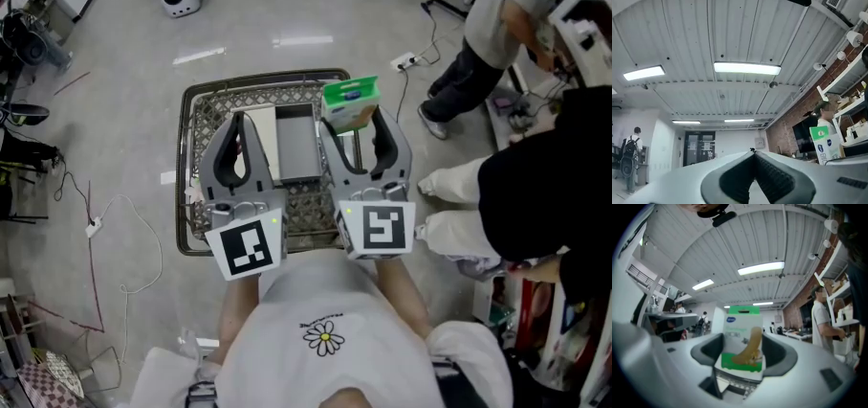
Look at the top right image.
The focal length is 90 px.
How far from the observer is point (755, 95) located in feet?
10.152

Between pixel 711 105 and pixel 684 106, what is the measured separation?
1.109 m

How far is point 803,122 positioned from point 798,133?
354 millimetres

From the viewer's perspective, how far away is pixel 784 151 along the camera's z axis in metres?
3.257

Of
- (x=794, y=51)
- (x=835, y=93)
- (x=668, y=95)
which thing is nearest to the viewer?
(x=835, y=93)

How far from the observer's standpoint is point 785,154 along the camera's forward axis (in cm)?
317.8

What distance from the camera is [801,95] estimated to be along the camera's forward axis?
2373mm

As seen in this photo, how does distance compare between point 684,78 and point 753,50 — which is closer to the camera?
point 753,50

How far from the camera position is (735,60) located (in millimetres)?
1938

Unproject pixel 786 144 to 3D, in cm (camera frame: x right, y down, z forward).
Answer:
(181.0, 171.7, 317.8)

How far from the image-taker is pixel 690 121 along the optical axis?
3.637m

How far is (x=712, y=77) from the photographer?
233.0 cm

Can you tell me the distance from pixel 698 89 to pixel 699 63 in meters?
0.689

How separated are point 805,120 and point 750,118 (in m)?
2.690

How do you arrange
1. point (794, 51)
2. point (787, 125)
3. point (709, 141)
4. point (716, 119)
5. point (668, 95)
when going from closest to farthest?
point (794, 51) → point (668, 95) → point (787, 125) → point (716, 119) → point (709, 141)

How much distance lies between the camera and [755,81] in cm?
252.6

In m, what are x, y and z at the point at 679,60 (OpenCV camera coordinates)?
(-1.339, -0.911, 1.814)

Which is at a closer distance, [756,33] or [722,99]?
[756,33]

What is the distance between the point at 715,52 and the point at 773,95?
2.264 m

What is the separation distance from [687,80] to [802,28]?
285.6 cm

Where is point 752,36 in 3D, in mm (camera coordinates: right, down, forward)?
(195, -1193, 1501)

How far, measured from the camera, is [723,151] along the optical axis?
4523 mm

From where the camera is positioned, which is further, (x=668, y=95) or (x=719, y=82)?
(x=668, y=95)
